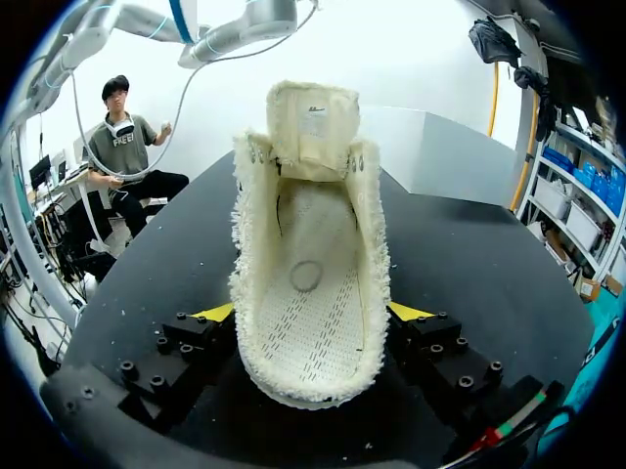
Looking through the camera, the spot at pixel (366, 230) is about 0.10 meters away.
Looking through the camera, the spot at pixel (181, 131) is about 1.29 meters away.
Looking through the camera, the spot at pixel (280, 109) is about 0.14 meters away.
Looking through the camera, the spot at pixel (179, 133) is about 1.30 meters away.
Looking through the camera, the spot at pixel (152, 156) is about 1.32 meters away.
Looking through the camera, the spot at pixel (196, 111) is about 1.22 meters away.
